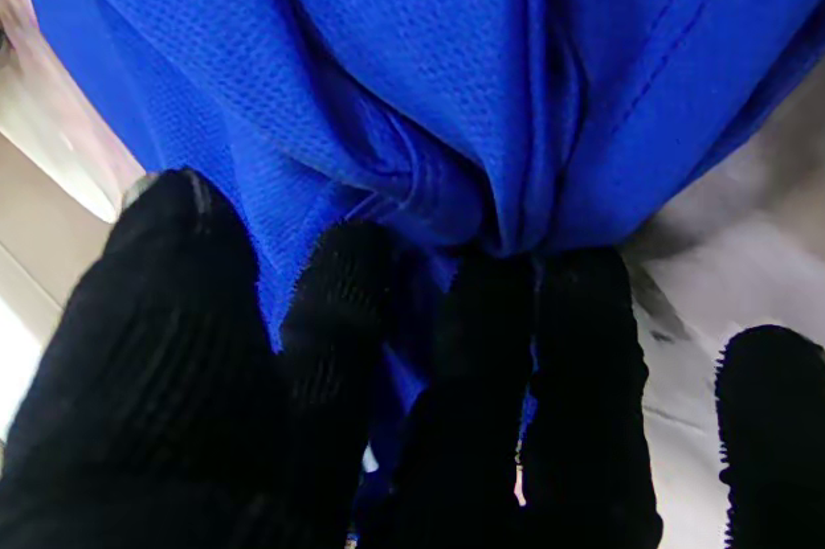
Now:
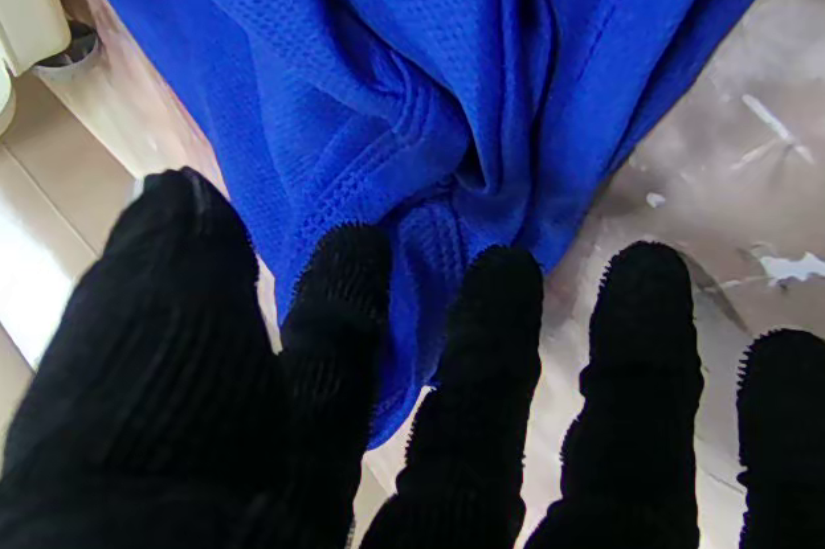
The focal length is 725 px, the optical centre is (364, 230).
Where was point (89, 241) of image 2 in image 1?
[6, 244]
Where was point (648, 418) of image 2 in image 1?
moved
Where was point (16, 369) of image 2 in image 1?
out of view
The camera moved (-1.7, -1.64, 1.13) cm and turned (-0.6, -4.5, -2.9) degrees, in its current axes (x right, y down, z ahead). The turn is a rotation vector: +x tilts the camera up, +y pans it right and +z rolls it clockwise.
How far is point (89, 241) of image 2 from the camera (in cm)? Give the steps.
In image 1: (6, 244)
Lens distortion: small
Corrected for the turn = (6, 244) rotated by (0.6, 4.5, 2.9) degrees = (74, 220)
Parallax in y = 220 - 241 = -21 px
Pixels from centre = 220 - 230 = -10 px
Depth = (focal length · move down - pixels from centre · move ahead) / parallax = (725 · (-1.64) - (-10) · 1.13) / (-21) = (-1189 - (-11.3)) / (-21) = -1177.7 / (-21) = 56.1 cm
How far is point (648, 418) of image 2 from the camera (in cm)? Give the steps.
In image 1: it moved, so can't triangulate
Depth ≈ 11.6 cm
